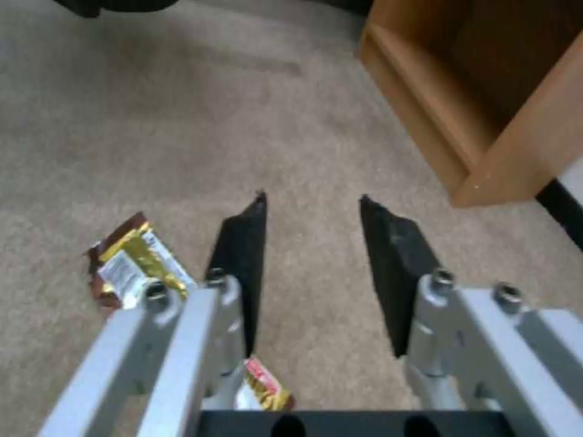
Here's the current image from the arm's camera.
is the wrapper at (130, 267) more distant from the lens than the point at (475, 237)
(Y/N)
N

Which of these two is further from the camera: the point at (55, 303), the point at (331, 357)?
point at (331, 357)

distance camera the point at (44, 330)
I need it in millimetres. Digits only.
232

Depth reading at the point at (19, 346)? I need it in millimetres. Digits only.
221

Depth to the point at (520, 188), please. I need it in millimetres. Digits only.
614

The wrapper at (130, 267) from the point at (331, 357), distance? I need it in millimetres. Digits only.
207

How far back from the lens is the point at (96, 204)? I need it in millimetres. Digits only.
301

